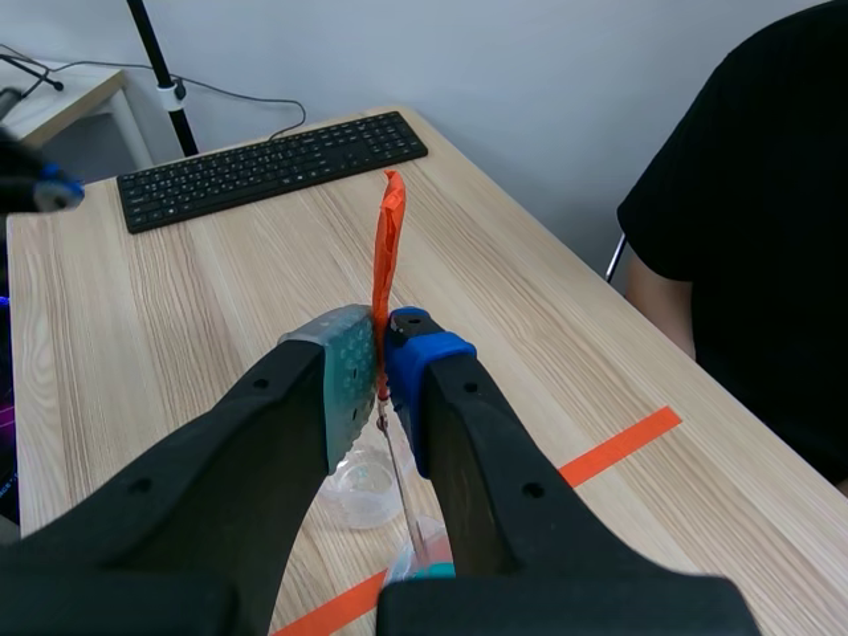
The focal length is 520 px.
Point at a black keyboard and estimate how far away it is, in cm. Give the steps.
Location: (172, 192)
Edge pixels: (122, 206), (415, 134)
Size in pixels = √((415 − 122)² + (206 − 134)²) = 302 px
Physical size ≈ 41.8 cm
Distance from the camera = focal length × physical size ÷ size in pixels = 520 × 41.8 ÷ 302 = 72.0 cm
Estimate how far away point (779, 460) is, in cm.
45.7
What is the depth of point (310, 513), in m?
0.423
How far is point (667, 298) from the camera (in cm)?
63.1
